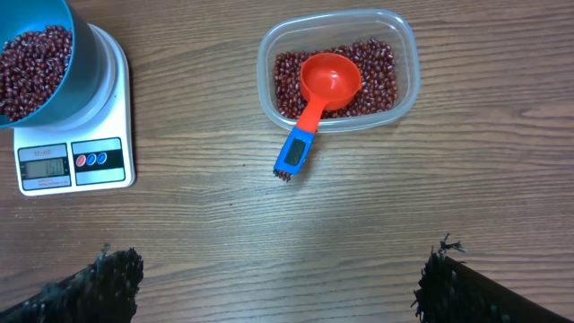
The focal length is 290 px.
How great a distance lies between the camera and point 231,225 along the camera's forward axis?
36.0 centimetres

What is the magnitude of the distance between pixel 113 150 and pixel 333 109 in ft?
0.900

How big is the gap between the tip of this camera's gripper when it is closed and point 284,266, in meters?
0.270

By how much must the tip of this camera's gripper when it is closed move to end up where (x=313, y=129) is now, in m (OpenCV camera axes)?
(0.028, -0.064, 0.184)

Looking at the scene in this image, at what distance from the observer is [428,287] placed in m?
0.094

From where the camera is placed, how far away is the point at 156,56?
390 mm

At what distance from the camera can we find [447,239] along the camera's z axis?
334mm

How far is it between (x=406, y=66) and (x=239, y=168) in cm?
22.0

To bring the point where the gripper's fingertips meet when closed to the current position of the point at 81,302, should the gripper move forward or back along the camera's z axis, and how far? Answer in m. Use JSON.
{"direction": "back", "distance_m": 0.028}

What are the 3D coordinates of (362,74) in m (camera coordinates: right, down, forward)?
(0.087, -0.096, 0.325)

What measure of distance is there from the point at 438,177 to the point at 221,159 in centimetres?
26.3

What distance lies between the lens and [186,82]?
0.383 metres

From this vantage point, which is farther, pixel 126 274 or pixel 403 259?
pixel 403 259

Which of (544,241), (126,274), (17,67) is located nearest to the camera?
(126,274)

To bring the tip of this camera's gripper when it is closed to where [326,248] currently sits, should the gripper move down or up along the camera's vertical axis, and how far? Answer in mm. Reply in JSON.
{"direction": "down", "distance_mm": 70}

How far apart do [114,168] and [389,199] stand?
34.0 cm

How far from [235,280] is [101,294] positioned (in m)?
0.301

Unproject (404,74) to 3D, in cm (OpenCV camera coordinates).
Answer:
(12.3, -8.8, 29.9)

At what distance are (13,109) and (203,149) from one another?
0.218 metres

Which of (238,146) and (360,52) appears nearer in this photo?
(360,52)

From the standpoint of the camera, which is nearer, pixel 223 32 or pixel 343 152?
pixel 343 152

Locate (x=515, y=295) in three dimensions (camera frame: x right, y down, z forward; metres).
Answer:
(0.053, 0.031, 0.066)

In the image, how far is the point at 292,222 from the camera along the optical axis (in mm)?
353

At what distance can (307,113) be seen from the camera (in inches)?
11.19

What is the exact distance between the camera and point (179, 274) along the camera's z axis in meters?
0.360

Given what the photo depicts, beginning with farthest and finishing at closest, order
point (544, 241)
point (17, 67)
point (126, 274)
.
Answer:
point (17, 67)
point (544, 241)
point (126, 274)

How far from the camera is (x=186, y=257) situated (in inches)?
14.23
